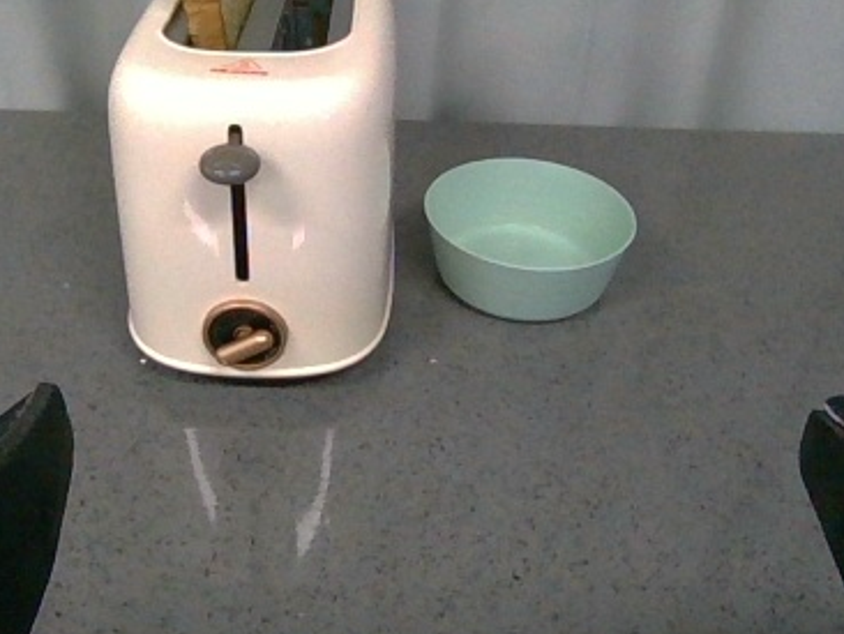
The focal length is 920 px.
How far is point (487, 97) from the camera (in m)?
0.734
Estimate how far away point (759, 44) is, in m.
0.699
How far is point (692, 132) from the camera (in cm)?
73.4
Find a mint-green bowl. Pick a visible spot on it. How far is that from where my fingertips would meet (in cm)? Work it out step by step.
Where the fingertips would meet: pixel (428, 423), depth ≈ 10.2 cm
Mint-green bowl: pixel (529, 234), depth ≈ 58.0 cm
Ahead = object depth - fingertip depth = 58.0 - 10.2 = 47.8 cm
Right of the fingertips ≈ 10.5 cm
Down from the fingertips ≈ -1.9 cm
Distance = sqrt(ahead^2 + right^2 + down^2) = sqrt(47.8^2 + 10.5^2 + (-1.9)^2) = 49.0 cm
